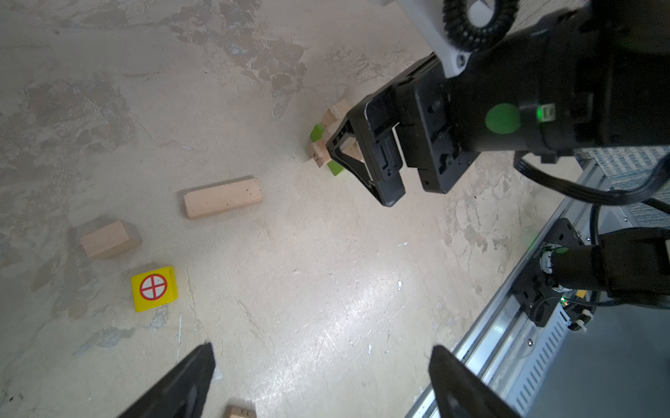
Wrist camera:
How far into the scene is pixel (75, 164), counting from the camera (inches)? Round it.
9
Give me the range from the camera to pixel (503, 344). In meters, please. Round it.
0.34
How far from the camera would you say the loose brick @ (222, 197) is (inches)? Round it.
10
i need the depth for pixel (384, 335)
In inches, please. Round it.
11
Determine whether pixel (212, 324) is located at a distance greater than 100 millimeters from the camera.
yes
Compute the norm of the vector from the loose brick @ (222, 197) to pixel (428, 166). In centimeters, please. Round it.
20
